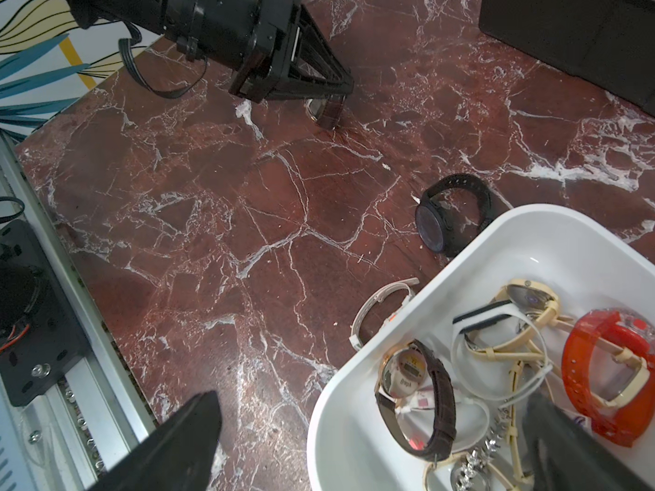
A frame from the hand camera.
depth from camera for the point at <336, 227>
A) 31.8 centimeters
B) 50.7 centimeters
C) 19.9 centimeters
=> A
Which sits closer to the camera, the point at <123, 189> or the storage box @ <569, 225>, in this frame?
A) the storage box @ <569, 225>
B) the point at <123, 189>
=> A
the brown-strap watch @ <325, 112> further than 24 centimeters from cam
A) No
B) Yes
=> B
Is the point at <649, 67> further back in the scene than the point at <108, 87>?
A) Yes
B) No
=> B
